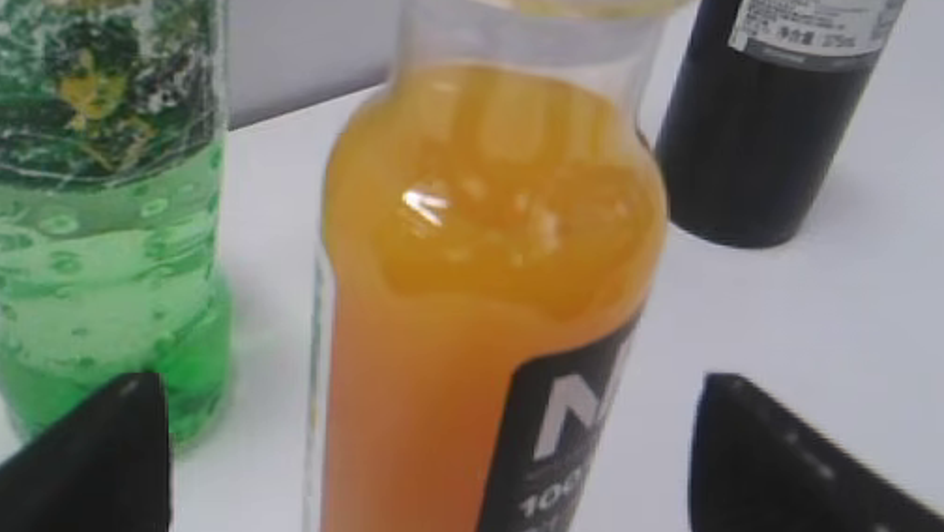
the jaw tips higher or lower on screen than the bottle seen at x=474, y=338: lower
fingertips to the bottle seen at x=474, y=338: 0.6 in
